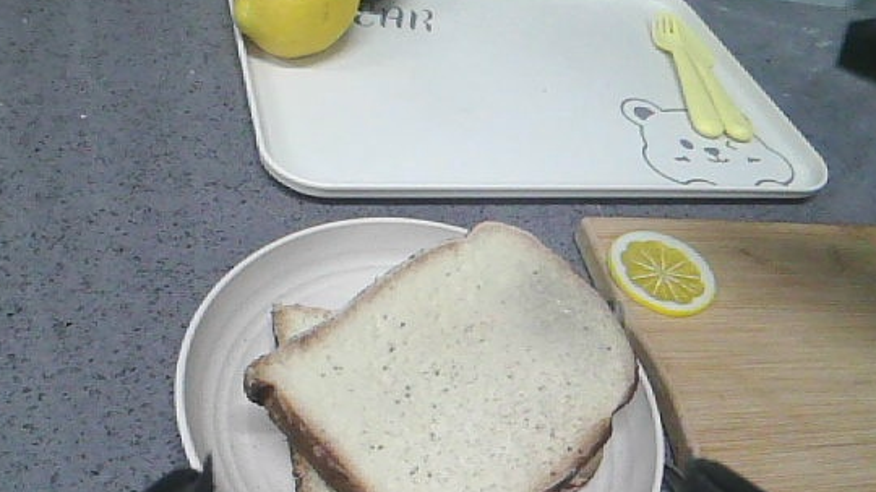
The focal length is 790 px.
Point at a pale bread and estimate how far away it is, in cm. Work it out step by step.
Location: (458, 384)
Opposite edges: (372, 286), (549, 491)
Size in the image = √((549 - 372)² + (491 - 286)²) = 271 px
Real size ≈ 10.3 cm
Depth = focal length × real size / size in the image = 790 × 10.3 / 271 = 30.0 cm
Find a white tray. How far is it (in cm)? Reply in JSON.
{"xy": [523, 107], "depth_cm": 54.0}
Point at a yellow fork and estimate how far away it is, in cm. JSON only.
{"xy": [693, 78], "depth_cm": 61.3}
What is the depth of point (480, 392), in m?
0.30
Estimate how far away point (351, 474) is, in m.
0.27
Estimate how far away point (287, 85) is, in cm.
48.3
